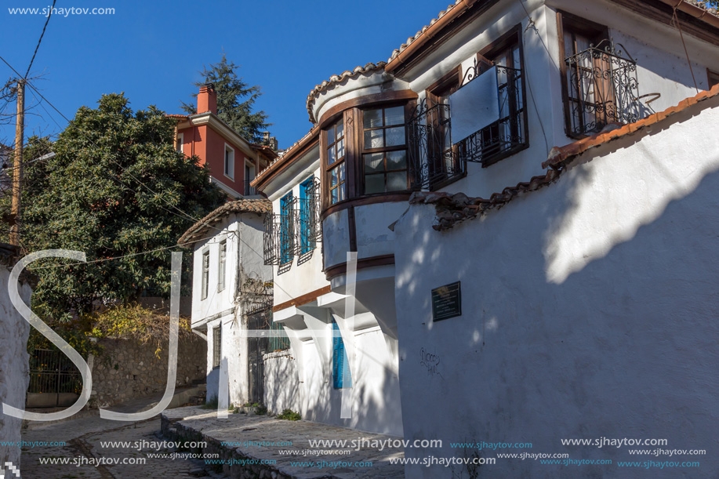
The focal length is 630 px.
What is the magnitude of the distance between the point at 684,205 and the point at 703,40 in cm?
660

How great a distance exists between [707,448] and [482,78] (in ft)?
18.6

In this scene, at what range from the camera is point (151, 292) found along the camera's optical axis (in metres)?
25.2

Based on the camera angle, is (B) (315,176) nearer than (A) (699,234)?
No

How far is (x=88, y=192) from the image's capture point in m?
24.1

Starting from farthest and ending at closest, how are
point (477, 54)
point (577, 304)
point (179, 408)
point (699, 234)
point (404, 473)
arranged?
point (179, 408) > point (477, 54) > point (404, 473) > point (577, 304) > point (699, 234)

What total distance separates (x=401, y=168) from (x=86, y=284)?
1713 centimetres

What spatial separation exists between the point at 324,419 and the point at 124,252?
541 inches

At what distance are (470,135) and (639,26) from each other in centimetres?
302

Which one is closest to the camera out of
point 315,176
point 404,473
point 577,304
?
point 577,304

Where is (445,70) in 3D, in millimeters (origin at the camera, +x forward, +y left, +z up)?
(9703, -1319, 2577)

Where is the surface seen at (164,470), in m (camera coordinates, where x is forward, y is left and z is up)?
(11.30, 3.47, -4.12)

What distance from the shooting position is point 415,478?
283 inches

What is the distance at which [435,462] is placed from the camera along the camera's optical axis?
6906 millimetres

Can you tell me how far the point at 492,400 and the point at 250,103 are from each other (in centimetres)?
3625

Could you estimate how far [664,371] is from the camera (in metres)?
4.58

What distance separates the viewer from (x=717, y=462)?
4.18 meters

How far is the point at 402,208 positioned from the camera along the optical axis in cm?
1006

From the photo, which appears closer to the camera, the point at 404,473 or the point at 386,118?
the point at 404,473

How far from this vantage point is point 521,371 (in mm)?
5863

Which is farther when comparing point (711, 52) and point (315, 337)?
point (315, 337)

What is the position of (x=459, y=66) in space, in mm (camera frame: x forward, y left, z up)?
(9445, -1494, 2579)

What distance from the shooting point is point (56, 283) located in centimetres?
2280
